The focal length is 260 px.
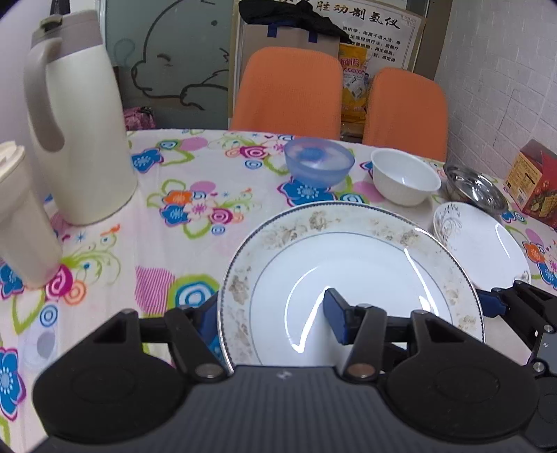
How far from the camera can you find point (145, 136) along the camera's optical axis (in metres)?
0.429

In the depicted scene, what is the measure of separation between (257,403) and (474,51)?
1.339m

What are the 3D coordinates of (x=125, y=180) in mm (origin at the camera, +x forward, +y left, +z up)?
(280, 208, 65)

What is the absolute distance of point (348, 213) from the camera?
0.177 metres

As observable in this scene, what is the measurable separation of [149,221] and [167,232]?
3.4 centimetres

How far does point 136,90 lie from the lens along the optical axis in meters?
1.173

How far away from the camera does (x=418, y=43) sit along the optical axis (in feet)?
3.122

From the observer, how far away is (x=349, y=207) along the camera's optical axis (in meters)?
0.178

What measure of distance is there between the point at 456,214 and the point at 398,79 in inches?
27.89

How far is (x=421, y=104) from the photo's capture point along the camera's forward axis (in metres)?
0.804

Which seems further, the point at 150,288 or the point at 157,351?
the point at 150,288

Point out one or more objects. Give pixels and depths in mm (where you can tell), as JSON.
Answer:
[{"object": "blue bowl", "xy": [319, 163]}, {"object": "large floral-rimmed plate", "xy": [352, 264], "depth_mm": 167}]

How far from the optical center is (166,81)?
1.168 m

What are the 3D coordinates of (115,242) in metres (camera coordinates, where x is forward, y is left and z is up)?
(0.242, 0.191, -0.013)

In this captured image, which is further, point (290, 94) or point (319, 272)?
point (290, 94)

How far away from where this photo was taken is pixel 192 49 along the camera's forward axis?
3.466 ft

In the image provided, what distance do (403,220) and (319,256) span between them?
7.1 cm

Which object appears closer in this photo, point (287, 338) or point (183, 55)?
point (287, 338)
